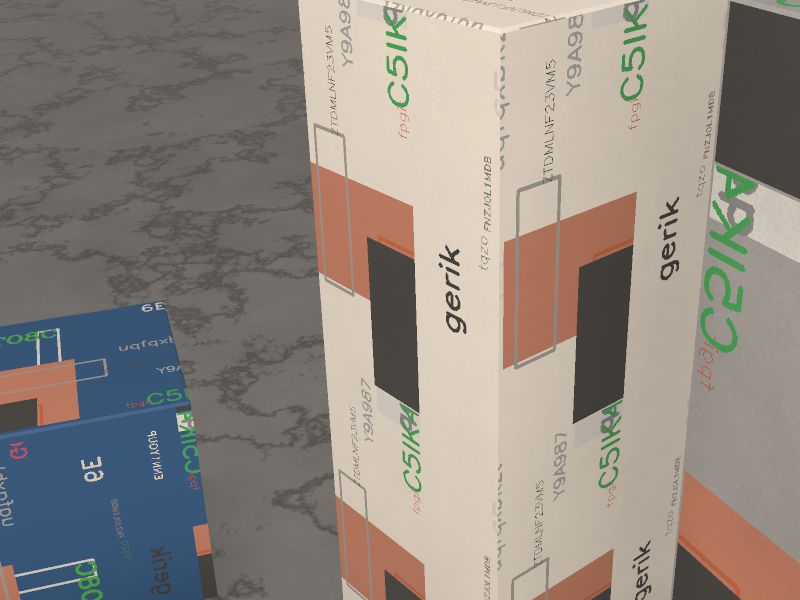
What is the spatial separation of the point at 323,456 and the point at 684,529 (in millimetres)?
205

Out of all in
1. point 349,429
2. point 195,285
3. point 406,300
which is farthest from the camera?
point 195,285

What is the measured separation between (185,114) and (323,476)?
0.49 metres

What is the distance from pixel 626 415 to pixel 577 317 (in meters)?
0.04

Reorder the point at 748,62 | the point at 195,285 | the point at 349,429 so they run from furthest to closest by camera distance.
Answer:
1. the point at 195,285
2. the point at 349,429
3. the point at 748,62

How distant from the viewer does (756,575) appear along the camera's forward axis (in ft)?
0.81

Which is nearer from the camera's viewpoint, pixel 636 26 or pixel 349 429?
pixel 636 26

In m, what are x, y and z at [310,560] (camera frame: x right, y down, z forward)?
(-0.031, 0.091, 0.390)

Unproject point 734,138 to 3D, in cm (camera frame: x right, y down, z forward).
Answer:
(6.6, -3.2, 22.0)

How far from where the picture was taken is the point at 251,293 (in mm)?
579

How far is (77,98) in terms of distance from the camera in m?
0.91

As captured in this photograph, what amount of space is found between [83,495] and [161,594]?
0.05 metres

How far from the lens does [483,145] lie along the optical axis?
0.745ft

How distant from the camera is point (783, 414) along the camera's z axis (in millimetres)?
225

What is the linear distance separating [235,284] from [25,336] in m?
0.21

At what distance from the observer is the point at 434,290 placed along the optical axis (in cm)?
25.6

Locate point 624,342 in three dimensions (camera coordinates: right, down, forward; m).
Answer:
(0.055, 0.010, 0.273)

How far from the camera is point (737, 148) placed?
0.22 metres

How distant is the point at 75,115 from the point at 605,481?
0.68 metres

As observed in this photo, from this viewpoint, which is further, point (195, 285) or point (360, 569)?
point (195, 285)

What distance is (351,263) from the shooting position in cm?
28.1

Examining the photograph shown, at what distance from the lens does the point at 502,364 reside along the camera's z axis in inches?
9.71

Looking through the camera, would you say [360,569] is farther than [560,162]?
Yes
